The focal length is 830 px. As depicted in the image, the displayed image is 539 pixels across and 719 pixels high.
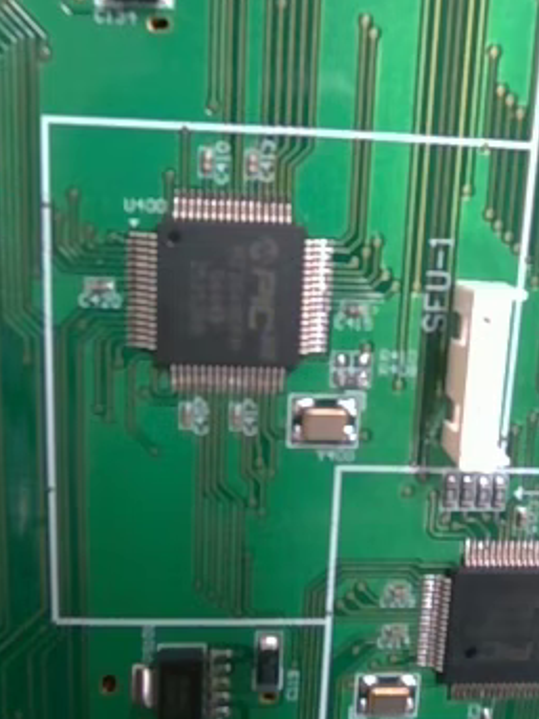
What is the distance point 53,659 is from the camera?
0.063 m

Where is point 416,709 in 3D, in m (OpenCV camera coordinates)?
(0.012, 0.028, 0.065)

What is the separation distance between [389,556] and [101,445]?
23 millimetres

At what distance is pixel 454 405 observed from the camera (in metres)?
0.058

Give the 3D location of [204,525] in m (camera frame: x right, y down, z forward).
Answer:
(-0.005, 0.012, 0.061)

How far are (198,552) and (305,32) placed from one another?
37 millimetres

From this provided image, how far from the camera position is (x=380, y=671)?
6.4 centimetres

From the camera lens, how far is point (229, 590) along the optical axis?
6.2 cm

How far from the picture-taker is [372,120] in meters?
0.055

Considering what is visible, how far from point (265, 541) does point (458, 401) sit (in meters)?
0.018

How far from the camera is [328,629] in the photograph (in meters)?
0.063

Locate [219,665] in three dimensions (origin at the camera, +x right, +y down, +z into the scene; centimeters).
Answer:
(-0.4, 2.4, 6.3)

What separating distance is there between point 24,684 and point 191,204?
0.038 meters

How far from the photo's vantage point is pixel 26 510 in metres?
0.060

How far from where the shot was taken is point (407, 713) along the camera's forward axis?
0.065 metres

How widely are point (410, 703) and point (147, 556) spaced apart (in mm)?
24

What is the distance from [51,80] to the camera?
0.176 feet

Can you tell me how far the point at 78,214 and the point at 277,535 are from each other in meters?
0.027
